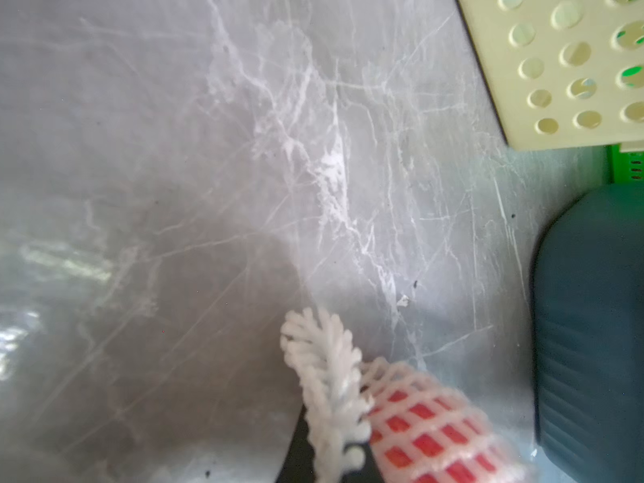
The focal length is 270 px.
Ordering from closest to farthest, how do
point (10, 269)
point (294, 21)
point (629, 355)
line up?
point (10, 269)
point (294, 21)
point (629, 355)

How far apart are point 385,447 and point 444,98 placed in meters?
0.137

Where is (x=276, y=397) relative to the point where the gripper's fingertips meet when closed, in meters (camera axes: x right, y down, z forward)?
(-0.020, 0.004, 0.004)

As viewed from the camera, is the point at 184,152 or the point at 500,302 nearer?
the point at 184,152

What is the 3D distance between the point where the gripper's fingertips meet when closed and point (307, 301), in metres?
0.030

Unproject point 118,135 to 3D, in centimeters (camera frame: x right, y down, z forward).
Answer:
(-5.0, -2.5, 6.9)

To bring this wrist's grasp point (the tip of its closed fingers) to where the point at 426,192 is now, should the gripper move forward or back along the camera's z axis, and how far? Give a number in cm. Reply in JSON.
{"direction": "forward", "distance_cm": 3.1}

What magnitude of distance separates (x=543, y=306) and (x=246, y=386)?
20.3cm

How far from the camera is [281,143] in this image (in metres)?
0.089

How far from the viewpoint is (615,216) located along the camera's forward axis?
0.168 meters

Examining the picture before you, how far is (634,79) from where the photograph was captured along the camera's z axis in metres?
0.097

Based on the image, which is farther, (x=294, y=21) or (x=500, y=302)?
(x=500, y=302)

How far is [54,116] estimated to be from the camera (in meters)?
0.063

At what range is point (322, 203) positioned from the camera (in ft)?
0.326

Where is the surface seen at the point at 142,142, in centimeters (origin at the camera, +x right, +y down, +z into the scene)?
(-4.6, -2.4, 7.1)

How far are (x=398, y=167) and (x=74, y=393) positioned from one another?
0.125 meters

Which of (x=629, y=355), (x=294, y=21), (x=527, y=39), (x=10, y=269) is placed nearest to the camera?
(x=10, y=269)

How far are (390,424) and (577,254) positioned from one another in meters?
0.165

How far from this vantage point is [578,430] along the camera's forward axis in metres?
0.190

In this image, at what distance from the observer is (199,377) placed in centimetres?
8.6

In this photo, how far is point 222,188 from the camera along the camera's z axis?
8.2 centimetres

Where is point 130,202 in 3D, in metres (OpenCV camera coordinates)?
(-0.049, -0.010, 0.071)

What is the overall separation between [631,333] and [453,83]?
0.521ft

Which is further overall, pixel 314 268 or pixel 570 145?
pixel 570 145

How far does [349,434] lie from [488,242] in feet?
0.453

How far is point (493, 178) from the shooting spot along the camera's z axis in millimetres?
154

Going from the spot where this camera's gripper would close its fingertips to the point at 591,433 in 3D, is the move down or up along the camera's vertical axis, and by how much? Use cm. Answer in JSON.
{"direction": "down", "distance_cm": 7.4}
